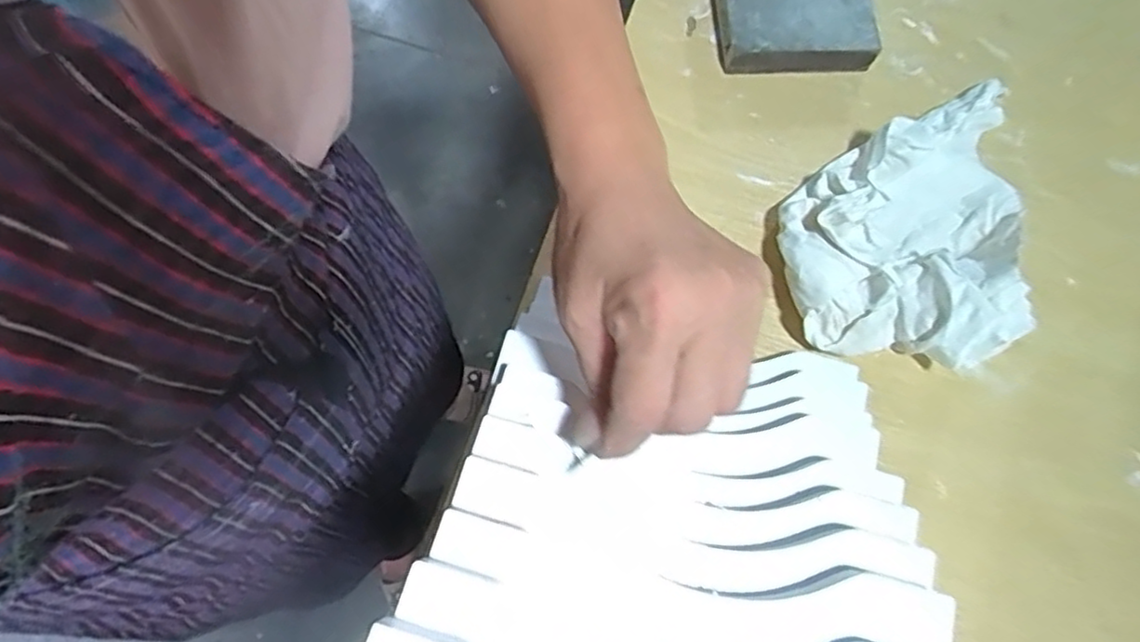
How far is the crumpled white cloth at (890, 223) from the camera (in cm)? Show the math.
Edge pixels: (968, 87), (967, 370)
Real size: about 16.9 cm
Apparent size = sqrt((968 - 967)^2 + (370 - 87)^2) = 283 px
Focal length: about 660 px
Depth = focal length * real size / apparent size = 660 * 16.9 / 283 = 39.4 cm
